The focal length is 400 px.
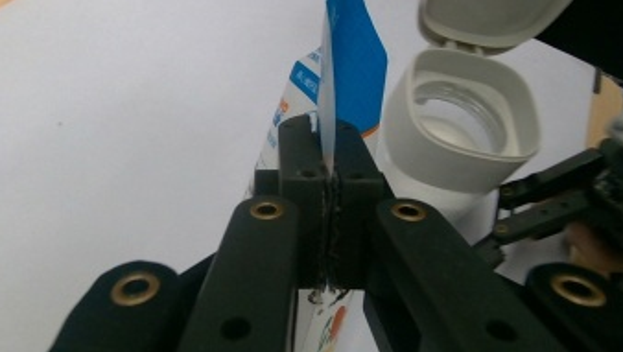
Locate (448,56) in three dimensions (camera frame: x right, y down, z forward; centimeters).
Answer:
(8.2, -7.2, 24.2)

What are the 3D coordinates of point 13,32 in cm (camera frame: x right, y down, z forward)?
(-25.0, -12.1, 31.4)

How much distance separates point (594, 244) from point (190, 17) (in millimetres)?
352

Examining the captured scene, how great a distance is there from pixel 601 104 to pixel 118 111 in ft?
1.55

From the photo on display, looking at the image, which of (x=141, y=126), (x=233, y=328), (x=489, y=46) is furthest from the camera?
(x=141, y=126)

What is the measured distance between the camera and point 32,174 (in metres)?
0.26

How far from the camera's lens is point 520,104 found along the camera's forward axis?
0.24m

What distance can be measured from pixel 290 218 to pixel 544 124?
38.3cm

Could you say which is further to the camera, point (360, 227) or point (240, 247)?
point (360, 227)

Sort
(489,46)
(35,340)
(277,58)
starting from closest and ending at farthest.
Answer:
(35,340)
(489,46)
(277,58)

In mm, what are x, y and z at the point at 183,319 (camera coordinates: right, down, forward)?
(-20, 22, 61)

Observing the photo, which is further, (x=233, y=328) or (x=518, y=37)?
(x=518, y=37)

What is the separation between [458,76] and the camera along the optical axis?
10.03 inches

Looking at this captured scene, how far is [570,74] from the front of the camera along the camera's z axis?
0.43 metres

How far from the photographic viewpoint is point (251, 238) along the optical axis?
69mm

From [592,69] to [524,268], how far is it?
0.27 meters

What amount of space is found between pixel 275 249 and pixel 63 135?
0.904 feet

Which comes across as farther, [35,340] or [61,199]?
[61,199]

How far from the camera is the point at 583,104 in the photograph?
409 mm

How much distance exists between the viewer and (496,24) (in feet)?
0.79

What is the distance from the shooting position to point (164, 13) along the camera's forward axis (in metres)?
0.36

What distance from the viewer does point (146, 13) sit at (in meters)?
0.35

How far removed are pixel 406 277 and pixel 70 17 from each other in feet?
1.26
